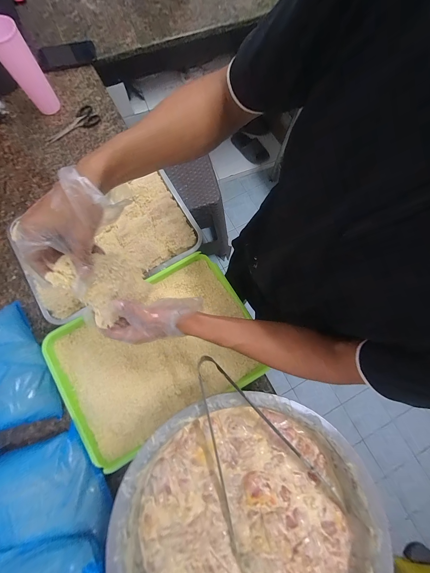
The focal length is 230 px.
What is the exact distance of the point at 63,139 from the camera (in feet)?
2.073

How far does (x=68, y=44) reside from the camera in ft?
2.291

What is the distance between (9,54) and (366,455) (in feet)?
6.907

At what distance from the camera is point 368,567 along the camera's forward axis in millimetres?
361

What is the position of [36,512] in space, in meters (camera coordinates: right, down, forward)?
(-0.299, 0.376, 0.375)

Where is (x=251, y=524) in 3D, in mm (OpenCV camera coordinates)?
(60, 404, 392)

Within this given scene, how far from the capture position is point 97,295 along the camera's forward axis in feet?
1.057

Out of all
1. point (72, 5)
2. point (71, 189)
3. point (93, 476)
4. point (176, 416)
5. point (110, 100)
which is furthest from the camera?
point (72, 5)

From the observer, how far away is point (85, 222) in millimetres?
263

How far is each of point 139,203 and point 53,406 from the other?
0.474 metres

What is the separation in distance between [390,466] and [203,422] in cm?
148.8

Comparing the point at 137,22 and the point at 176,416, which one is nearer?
the point at 176,416

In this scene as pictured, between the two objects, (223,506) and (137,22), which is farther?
(137,22)

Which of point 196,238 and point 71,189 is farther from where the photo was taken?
point 196,238

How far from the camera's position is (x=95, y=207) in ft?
0.857

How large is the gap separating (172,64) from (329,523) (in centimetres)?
129.6

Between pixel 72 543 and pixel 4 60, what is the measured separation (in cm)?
97.1

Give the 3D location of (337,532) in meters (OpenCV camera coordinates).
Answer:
(0.206, 0.417, 0.396)

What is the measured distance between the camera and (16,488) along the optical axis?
384 mm

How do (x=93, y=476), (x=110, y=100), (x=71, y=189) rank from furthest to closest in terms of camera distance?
(x=110, y=100) > (x=93, y=476) > (x=71, y=189)

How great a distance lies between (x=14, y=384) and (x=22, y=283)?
241 millimetres

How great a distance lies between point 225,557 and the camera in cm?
37.1

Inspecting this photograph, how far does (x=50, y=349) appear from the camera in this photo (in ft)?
1.567
